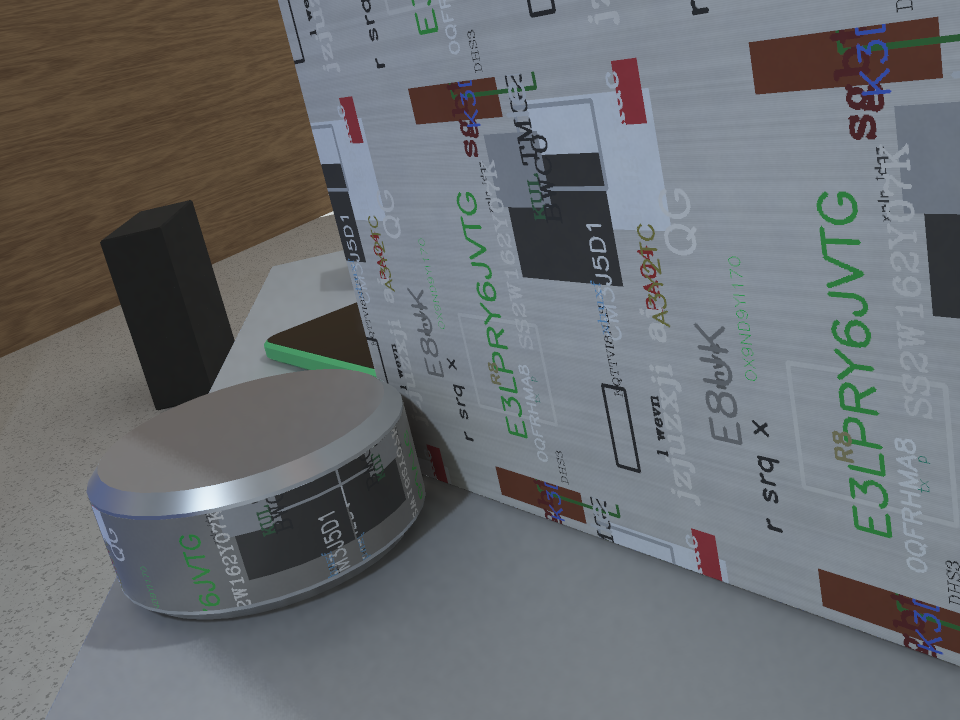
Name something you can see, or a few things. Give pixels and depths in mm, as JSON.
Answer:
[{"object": "can", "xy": [258, 493], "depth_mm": 248}]

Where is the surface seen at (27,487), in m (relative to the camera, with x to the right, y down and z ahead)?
(-0.973, 0.274, 2.307)

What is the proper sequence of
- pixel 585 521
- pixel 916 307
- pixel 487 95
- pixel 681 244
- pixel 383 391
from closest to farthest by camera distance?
pixel 916 307 < pixel 681 244 < pixel 487 95 < pixel 585 521 < pixel 383 391

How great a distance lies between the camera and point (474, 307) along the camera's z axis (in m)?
0.263

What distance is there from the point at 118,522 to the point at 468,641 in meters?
0.091

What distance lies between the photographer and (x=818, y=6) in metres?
0.163

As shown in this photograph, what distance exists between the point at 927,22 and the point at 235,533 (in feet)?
0.583

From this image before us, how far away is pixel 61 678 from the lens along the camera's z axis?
1.520 meters

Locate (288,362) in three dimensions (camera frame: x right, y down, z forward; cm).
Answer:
(-8.1, 0.1, 45.2)

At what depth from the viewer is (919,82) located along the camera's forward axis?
0.155m

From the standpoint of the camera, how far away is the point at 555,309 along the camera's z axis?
0.239 m

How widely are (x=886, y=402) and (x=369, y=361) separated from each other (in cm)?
25.3

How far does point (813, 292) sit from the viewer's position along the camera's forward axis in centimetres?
18.3

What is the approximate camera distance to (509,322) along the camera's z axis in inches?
10.00

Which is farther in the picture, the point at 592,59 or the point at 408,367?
the point at 408,367

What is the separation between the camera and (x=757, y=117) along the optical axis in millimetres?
178

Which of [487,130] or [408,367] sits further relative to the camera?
[408,367]

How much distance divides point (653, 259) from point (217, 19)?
4551 millimetres
